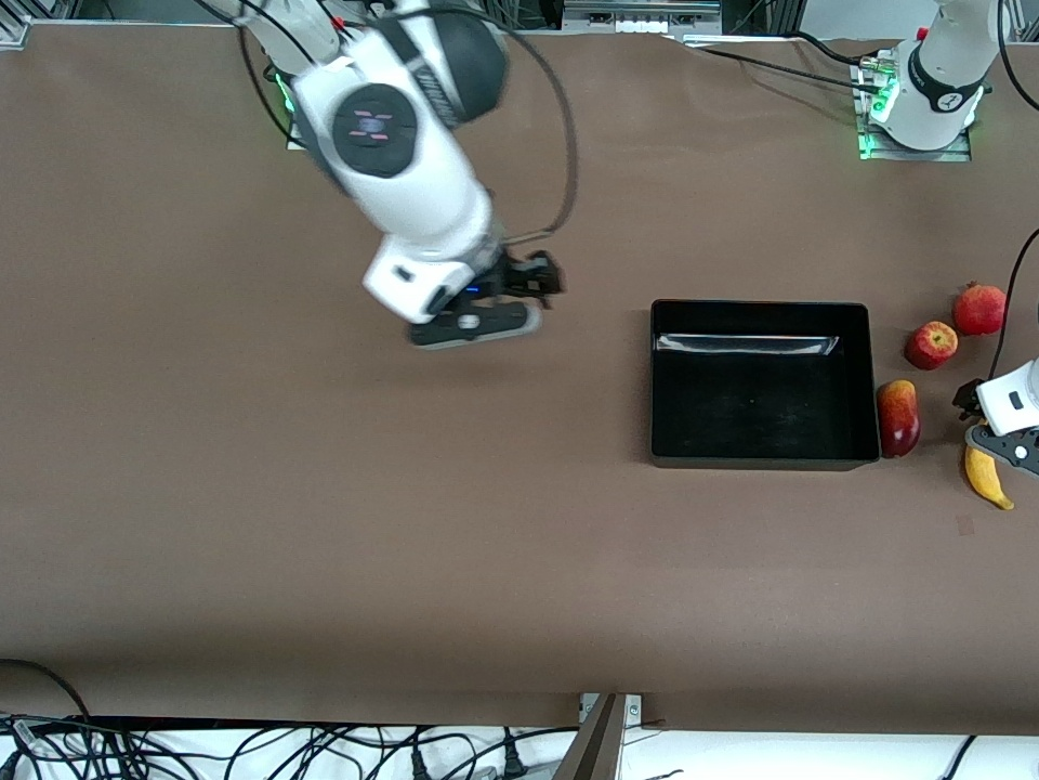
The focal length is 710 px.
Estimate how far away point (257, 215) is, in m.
1.215
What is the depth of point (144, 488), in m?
1.063
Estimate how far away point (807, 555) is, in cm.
103.0
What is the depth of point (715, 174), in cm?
123.7
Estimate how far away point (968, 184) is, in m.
1.233
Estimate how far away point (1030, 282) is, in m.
1.171
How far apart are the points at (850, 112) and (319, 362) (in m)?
1.022
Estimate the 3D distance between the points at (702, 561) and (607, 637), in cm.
17.3
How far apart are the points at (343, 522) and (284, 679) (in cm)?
22.2
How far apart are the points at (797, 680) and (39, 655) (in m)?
1.061
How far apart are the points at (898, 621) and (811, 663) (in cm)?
14.1
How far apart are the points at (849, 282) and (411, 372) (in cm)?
73.2
